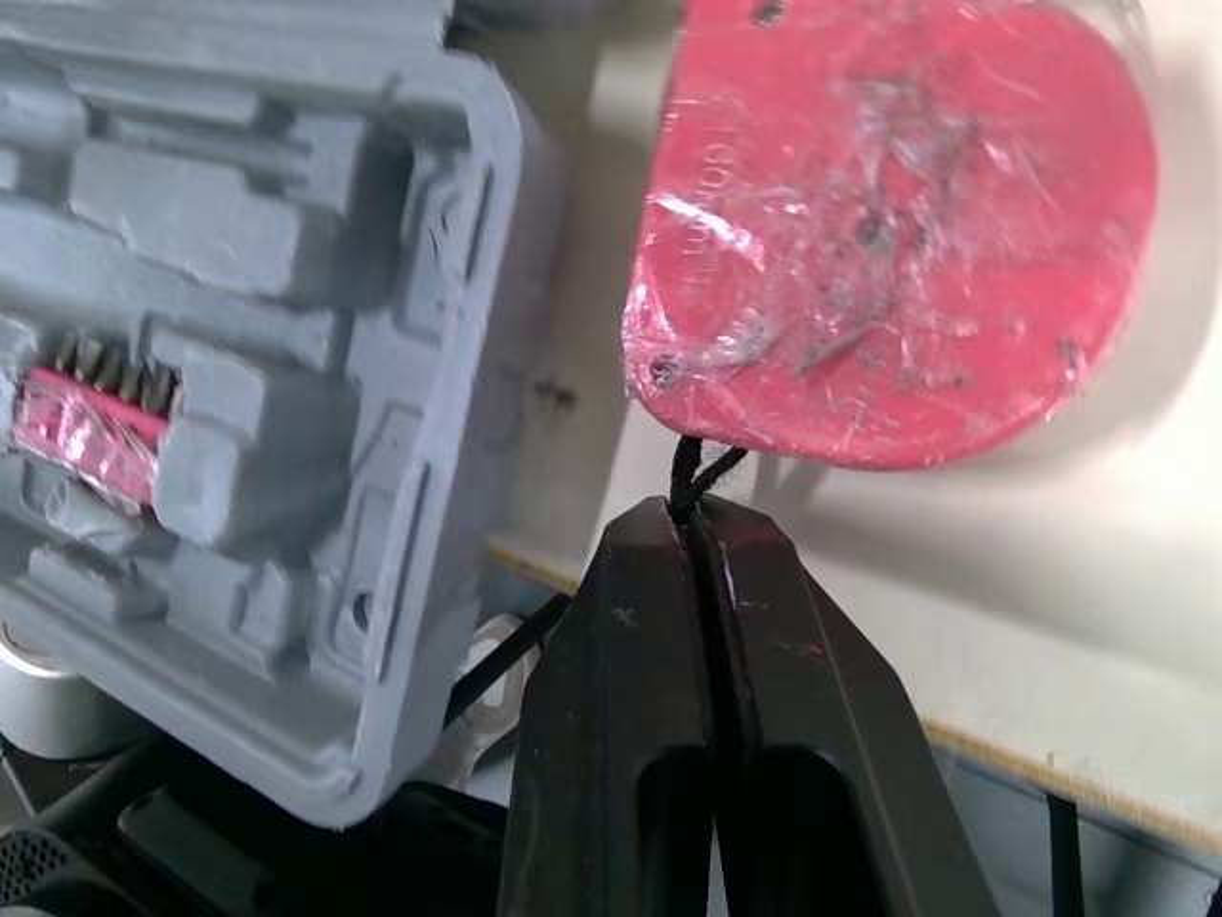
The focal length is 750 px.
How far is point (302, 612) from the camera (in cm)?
14.1
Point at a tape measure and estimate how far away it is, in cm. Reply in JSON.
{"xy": [900, 251], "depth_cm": 8.3}
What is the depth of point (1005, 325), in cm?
8.0
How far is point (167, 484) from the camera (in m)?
0.136
